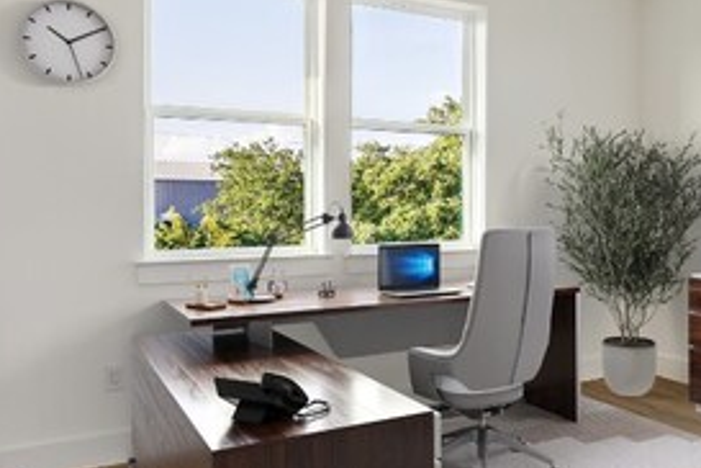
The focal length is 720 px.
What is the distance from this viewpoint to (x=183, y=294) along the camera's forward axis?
388 cm

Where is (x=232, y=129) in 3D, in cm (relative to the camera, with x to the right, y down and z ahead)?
(-61, -58, 408)

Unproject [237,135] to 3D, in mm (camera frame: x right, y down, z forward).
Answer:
(-587, -550, 4093)

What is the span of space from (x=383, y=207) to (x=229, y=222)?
92 cm

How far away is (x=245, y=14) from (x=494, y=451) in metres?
2.70

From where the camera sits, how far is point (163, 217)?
396 cm

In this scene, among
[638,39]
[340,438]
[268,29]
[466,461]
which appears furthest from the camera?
[638,39]

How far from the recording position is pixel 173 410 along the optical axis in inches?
94.1

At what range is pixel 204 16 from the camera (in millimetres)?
4043

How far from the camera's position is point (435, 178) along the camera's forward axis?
4.58 m

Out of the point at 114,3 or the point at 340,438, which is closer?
the point at 340,438

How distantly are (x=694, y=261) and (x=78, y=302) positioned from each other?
3.76 m

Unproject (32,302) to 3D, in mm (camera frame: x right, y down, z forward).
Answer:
(-1430, 306, 3629)

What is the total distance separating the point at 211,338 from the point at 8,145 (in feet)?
4.21

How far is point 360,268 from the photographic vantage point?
14.1 ft

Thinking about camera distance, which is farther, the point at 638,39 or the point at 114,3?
the point at 638,39

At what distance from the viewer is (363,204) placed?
435 centimetres

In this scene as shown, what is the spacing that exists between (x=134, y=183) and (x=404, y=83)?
1693mm

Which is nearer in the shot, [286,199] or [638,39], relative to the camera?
[286,199]

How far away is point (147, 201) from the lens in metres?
3.86

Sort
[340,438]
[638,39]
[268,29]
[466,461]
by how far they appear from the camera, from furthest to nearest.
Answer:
[638,39]
[268,29]
[466,461]
[340,438]

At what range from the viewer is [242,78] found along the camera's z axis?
410 cm

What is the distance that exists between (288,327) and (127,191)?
3.74 feet
